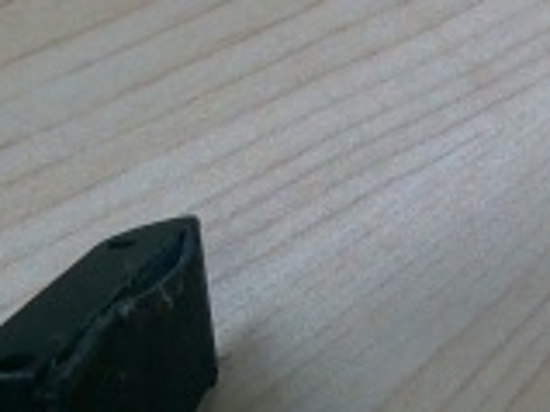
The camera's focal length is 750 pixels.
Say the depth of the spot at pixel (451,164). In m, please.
0.114 meters from the camera.

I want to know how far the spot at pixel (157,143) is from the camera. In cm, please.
12.6 centimeters from the camera.

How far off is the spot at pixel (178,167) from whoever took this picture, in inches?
I'd say 4.8 inches.

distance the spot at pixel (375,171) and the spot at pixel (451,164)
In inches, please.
That's roughly 0.5 inches.

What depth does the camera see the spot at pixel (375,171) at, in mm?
Estimated at 116 millimeters.

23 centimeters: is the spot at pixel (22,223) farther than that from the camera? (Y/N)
N

